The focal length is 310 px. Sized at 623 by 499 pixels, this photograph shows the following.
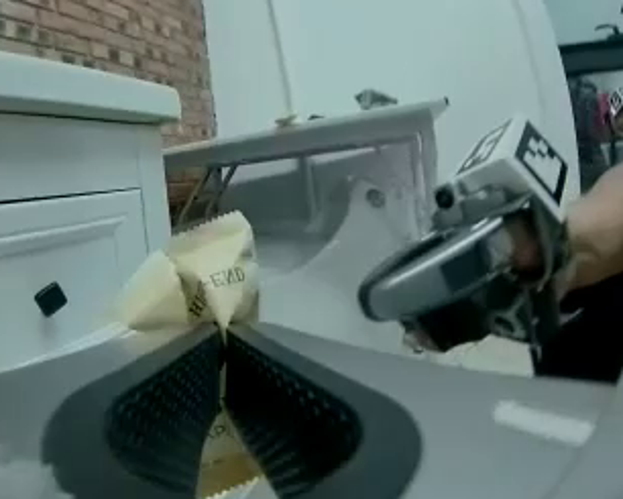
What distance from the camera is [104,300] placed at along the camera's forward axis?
33.2 cm

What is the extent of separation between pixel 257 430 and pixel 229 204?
126.0 cm

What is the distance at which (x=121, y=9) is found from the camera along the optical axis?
675mm

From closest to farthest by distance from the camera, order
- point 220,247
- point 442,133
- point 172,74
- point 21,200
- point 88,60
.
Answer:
point 220,247, point 21,200, point 88,60, point 172,74, point 442,133

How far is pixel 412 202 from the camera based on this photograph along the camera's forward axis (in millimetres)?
835

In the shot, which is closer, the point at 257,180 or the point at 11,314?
the point at 11,314

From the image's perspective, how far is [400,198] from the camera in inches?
31.48

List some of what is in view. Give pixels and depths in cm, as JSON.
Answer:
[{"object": "packet", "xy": [198, 286], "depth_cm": 10.5}]

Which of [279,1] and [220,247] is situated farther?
[279,1]

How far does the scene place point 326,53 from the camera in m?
1.12

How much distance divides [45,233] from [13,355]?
137 mm

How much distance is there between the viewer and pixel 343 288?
2.486 ft

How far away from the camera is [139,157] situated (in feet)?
1.18

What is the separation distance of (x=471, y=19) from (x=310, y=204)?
3.185ft

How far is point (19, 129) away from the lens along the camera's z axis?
0.20 metres

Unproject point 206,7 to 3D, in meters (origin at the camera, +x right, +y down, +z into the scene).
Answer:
(-0.435, -1.147, 1.105)

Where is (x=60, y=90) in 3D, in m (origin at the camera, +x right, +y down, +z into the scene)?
(-0.248, -0.152, 0.210)

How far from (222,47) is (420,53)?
2.814 ft
